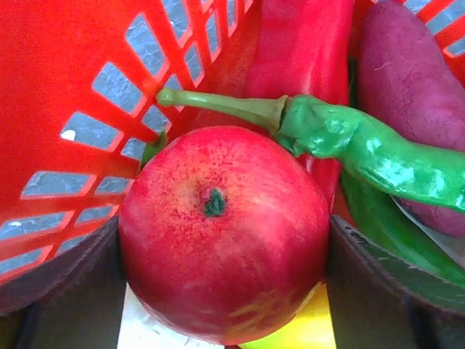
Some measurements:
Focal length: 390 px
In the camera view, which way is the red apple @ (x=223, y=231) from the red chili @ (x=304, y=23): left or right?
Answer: left
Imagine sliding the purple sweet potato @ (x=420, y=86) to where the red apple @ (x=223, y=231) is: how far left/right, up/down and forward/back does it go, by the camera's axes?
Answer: left 8.0 centimetres; down 5.3 centimetres; back 4.8 centimetres
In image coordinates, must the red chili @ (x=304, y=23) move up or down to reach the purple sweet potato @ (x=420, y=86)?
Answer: down
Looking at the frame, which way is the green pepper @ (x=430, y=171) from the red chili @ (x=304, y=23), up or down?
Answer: down
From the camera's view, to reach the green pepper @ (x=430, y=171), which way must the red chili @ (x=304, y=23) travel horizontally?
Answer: right
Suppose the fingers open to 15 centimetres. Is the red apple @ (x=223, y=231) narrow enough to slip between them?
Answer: yes
